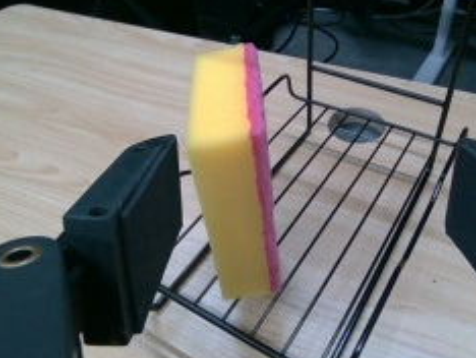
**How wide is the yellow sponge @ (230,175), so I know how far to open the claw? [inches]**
1.1 in.

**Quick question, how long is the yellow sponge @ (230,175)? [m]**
0.124 m.

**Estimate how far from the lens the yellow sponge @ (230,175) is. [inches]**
6.7 in.

